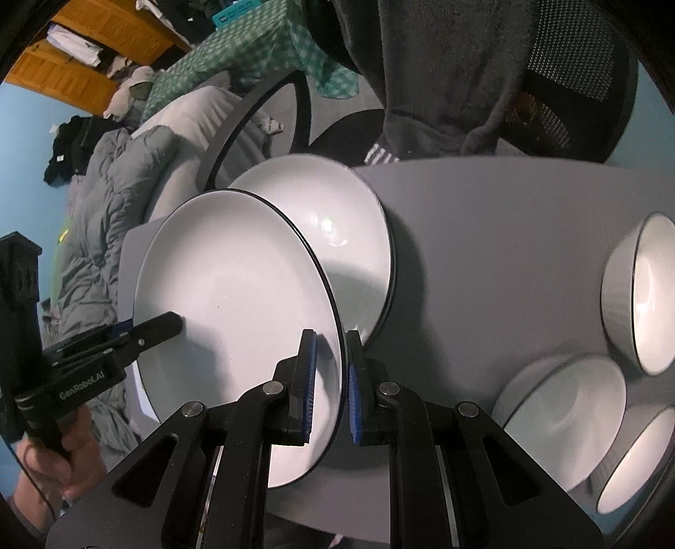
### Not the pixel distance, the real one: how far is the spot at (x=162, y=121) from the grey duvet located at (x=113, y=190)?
~37.9 cm

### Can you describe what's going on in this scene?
A black gripper is holding a white plate with a dark rim over a grey table, with another plate beneath it and three bowls off to the right. A hand holds a second black gripper at the left. Behind the table are a chair draped with a dark cloth, a bed with rumpled grey bedding, and some wooden furniture.

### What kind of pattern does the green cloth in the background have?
It has a checked pattern in green and a lighter shade.

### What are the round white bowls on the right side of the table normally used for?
Holding food, such as soup or cereal

